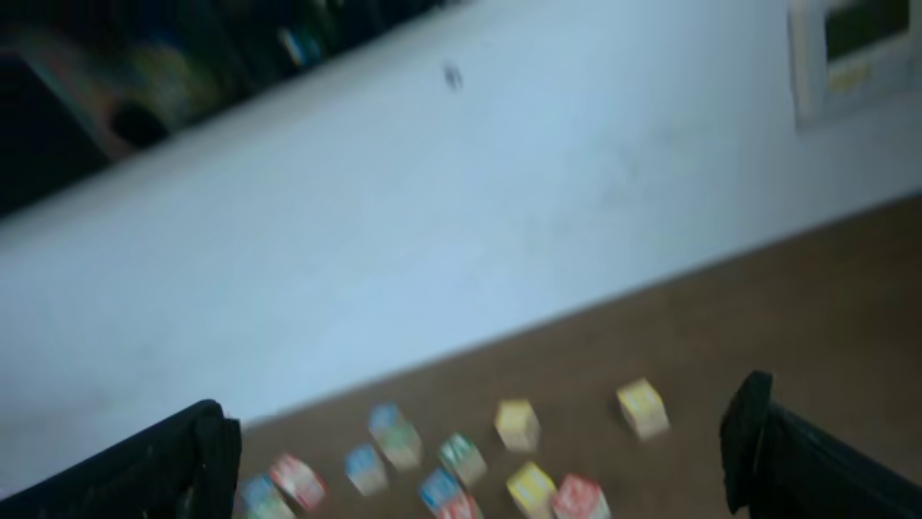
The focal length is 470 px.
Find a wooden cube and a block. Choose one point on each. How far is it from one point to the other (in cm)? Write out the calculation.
Wooden cube: at (581, 489), depth: about 37.4 cm
Block: at (638, 397), depth: about 43.0 cm
Offset in the image plane: about 8.9 cm
Depth offset = 43.0 - 37.4 = 5.6 cm
Distance = sqrt(offset in the image plane^2 + depth offset^2) = sqrt(8.9^2 + 5.6^2) = 10.5 cm
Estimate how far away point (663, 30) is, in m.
0.48
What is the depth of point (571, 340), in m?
0.58
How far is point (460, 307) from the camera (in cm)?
62.4
